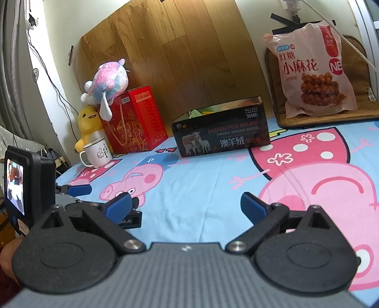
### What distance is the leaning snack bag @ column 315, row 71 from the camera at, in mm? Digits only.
303

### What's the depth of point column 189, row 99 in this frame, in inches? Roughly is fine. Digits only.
22

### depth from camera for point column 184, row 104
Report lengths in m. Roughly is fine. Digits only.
0.57

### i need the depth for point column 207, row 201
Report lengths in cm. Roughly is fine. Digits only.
24

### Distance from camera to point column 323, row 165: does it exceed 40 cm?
No

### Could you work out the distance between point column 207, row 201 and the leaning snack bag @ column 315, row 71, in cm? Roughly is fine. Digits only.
39

